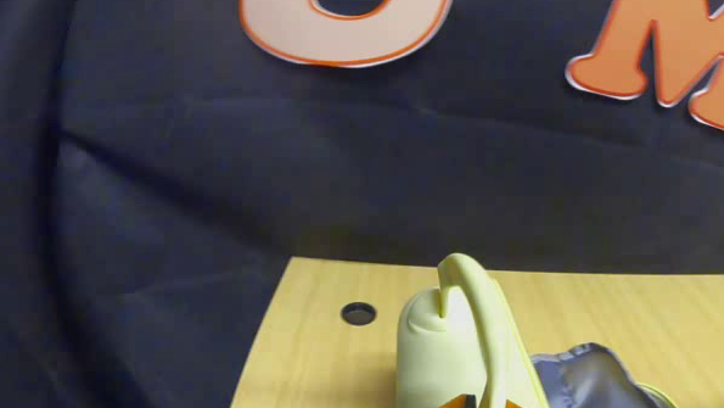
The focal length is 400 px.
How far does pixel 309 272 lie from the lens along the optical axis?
69.8cm

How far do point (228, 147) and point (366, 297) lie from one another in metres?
0.35

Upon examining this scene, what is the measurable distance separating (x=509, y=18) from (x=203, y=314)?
763 mm

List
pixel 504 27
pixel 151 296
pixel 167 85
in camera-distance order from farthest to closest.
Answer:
pixel 151 296
pixel 167 85
pixel 504 27

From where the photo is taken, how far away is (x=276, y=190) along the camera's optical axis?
0.62 m

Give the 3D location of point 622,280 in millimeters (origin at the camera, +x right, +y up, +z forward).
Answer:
(522, -177, 647)

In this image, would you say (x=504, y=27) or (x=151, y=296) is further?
(x=151, y=296)

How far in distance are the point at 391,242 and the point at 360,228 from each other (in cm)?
6.0

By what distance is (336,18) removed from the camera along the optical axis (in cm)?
44.4

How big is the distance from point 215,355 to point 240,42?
65.6 centimetres

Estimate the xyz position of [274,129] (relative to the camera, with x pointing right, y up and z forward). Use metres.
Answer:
(-0.131, 0.120, 0.550)

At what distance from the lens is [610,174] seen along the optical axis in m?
0.51

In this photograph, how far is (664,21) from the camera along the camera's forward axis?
1.147 feet

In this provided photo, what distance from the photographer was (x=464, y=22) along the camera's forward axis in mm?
422

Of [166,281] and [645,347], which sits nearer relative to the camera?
[645,347]

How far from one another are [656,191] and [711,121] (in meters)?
0.17

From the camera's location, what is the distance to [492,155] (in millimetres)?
525

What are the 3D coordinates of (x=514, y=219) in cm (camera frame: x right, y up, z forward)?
(24.2, -2.8, 58.8)

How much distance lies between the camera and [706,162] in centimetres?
44.7

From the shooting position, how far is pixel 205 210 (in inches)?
25.90

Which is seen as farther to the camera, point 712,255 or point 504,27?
point 712,255

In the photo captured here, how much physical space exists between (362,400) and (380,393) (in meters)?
0.03

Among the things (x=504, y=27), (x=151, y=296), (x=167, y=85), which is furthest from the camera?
(x=151, y=296)
